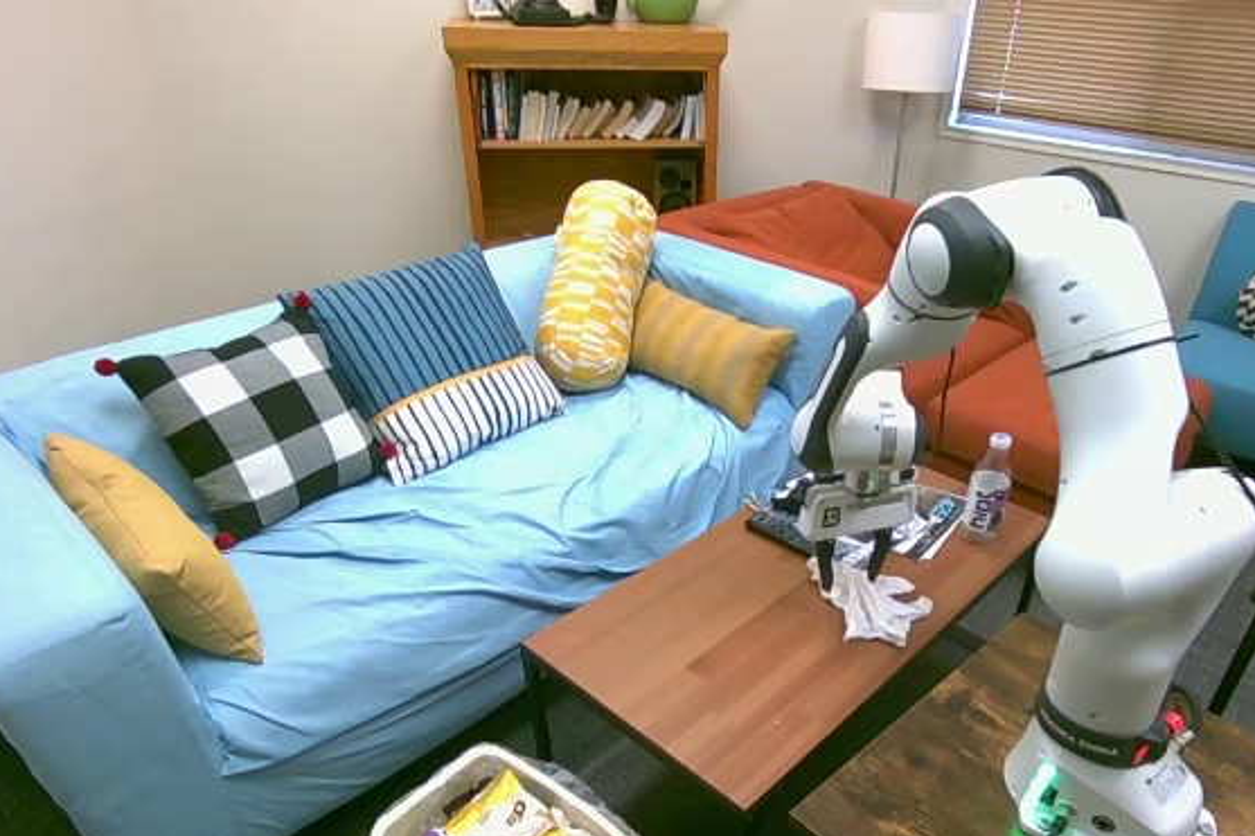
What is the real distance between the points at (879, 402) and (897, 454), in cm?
8.2
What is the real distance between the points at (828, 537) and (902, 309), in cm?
41.8
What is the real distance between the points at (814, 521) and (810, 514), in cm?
1.2
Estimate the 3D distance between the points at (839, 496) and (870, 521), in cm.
8.0
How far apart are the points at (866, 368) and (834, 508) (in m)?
0.30
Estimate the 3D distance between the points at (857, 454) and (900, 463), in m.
0.07
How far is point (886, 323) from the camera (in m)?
1.04
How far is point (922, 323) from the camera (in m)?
1.01
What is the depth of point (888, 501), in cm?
137.7
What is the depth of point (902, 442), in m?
1.20
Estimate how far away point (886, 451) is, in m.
1.20
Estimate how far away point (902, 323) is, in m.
1.03
